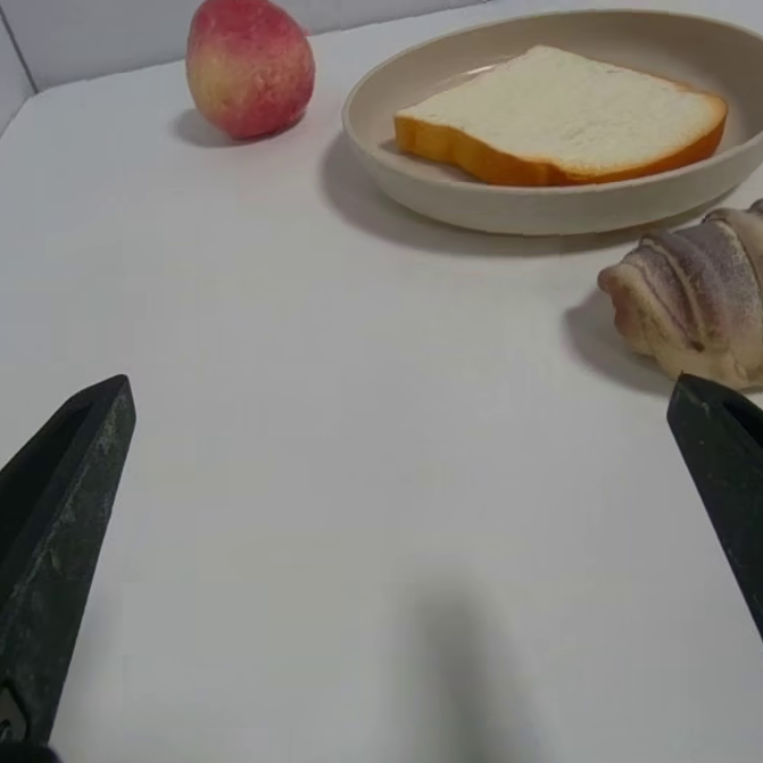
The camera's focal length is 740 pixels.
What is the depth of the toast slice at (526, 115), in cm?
34.2
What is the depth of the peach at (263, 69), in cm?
42.5
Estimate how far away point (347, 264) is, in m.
0.330
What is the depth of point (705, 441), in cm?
10.9
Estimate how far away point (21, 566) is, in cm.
8.0
